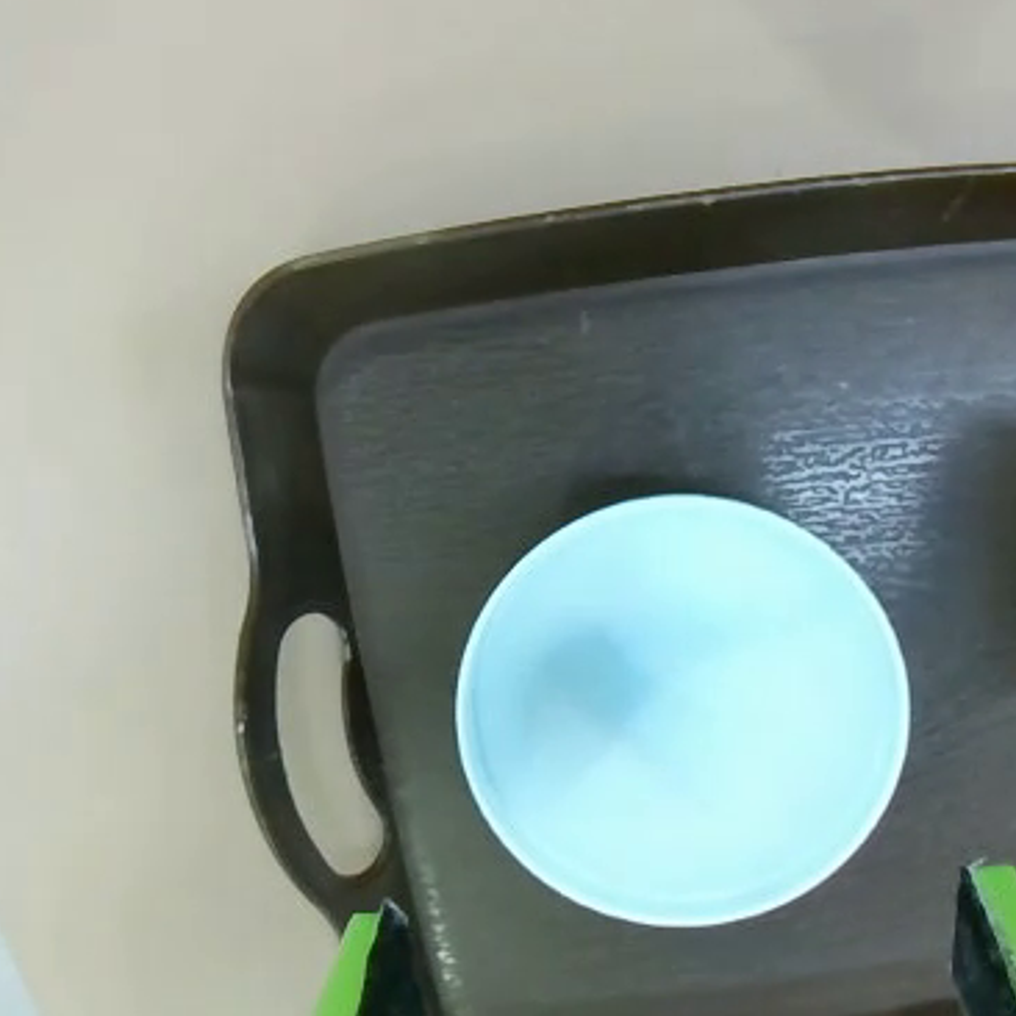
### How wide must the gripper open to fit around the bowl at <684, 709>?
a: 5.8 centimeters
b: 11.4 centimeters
b

